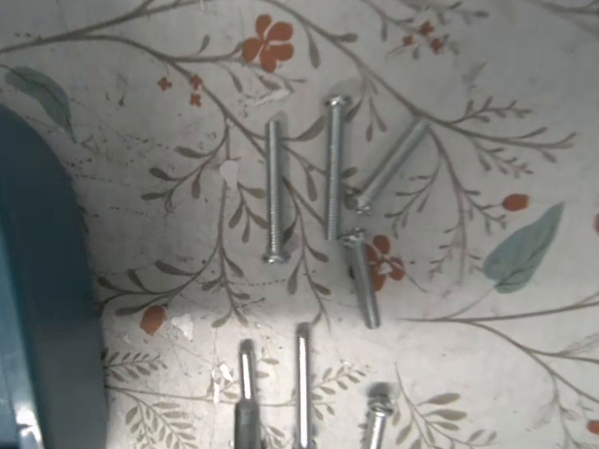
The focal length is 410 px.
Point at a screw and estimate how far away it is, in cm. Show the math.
Pixel: (394, 159)
Opposite edges: (357, 212), (423, 120)
Span in pixels = √((423 − 357)² + (212 − 120)²) = 113 px
Actual span ≈ 3.4 cm
Depth = focal length × actual span / span in pixels = 410 × 3.4 / 113 = 12.3 cm
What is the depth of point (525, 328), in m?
0.14
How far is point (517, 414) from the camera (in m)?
0.15
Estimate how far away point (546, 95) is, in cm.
13.1
